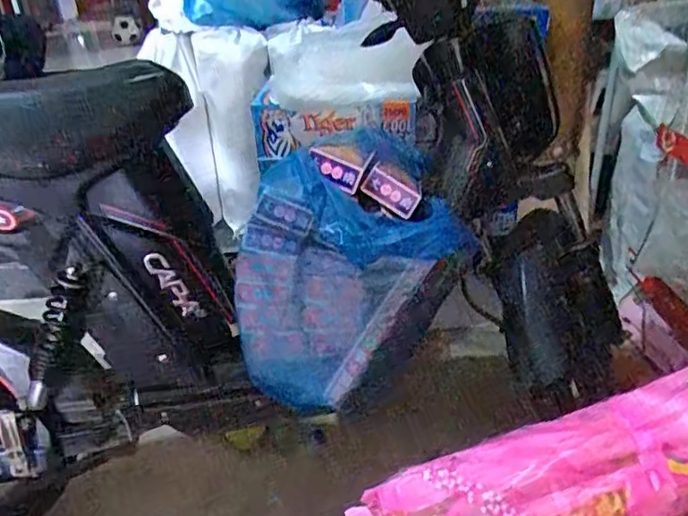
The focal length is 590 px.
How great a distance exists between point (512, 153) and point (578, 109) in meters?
0.932

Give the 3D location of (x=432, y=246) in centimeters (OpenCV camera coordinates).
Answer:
(12.8, -1.7, 85.5)

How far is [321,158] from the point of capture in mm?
840

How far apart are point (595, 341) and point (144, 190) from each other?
0.883 meters

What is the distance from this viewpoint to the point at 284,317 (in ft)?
2.933

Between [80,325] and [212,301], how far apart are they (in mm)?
196

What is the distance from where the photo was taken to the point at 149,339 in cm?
91.1

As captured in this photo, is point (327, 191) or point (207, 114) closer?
point (327, 191)

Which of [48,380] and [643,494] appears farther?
[48,380]

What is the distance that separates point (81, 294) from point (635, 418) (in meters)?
0.737

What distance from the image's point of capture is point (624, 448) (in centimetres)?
38.7

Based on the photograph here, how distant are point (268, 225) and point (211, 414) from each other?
323 millimetres

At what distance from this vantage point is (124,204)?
80.1cm

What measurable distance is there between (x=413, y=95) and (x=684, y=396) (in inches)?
36.78

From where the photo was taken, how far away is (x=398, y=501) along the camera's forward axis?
0.367 meters

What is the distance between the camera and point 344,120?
4.359 ft

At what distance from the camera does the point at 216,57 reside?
1712 millimetres

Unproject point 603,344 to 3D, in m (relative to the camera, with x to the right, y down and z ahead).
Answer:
(0.513, 0.172, 1.167)

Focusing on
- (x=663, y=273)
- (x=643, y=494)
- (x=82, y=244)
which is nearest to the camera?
(x=643, y=494)

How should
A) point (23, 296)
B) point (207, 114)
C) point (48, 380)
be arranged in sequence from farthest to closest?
point (207, 114) > point (23, 296) > point (48, 380)

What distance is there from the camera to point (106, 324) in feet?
2.923

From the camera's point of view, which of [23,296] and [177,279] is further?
[23,296]

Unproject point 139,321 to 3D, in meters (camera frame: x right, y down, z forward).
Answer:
(-0.310, 0.096, 0.894)
